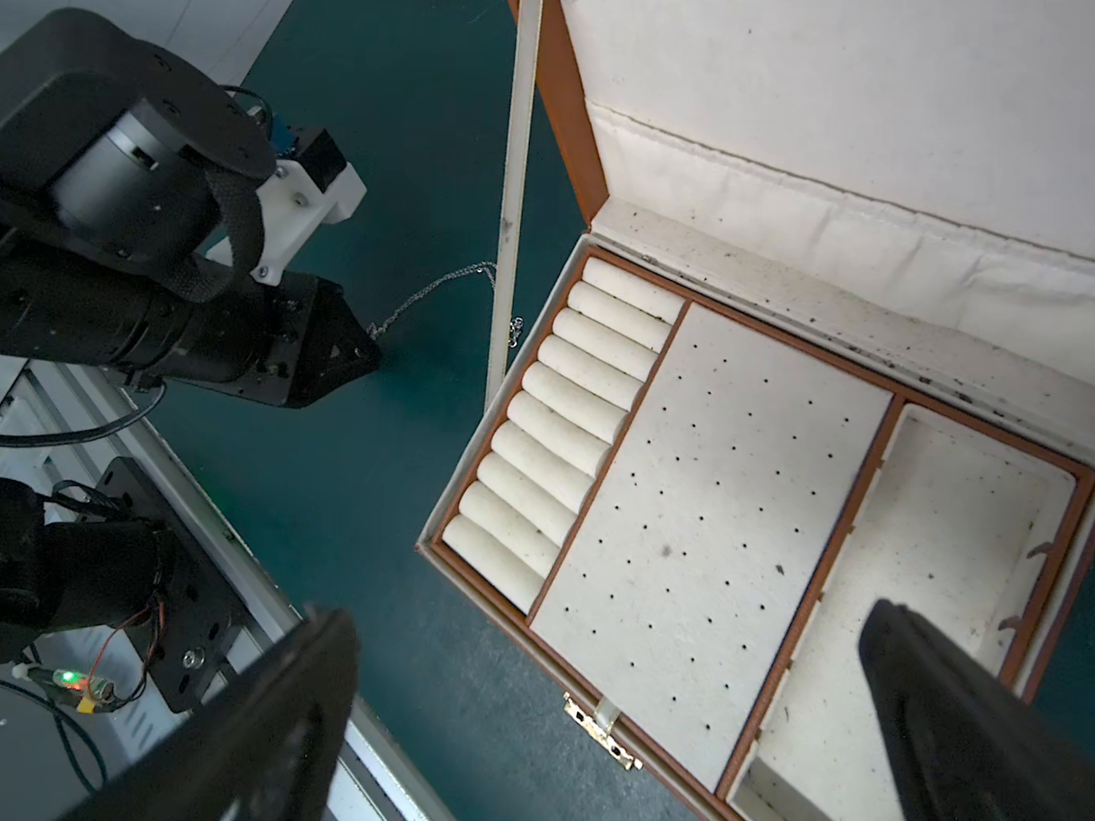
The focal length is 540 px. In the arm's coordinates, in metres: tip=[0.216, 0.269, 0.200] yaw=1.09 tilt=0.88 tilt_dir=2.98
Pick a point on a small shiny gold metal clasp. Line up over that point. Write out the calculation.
Small shiny gold metal clasp: at (601, 725)
Where the gripper would land: (724, 597)
Error right in the image ≈ -0.048 m
Error up in the image ≈ -0.043 m
Image right, in the arm's axes = (cos(yaw), sin(yaw)) = (cos(1.09), sin(1.09)) = (0.462, 0.887)
Image up, in the arm's axes = (-sin(yaw), cos(yaw)) = (-0.887, 0.462)
Move = error right × image right + error up × image up = -0.048 × (0.462, 0.887) + (-0.043) × (-0.887, 0.462) = (0.016, -0.062) m
Target = tip + move = (0.216, 0.269) + (0.016, -0.062) = (0.232, 0.207) m
Length of the move = √(0.016² + (-0.062)²) = 0.064 m
Lined up already (within 0.02 m)? 0.064 ≥ 0.02, so no
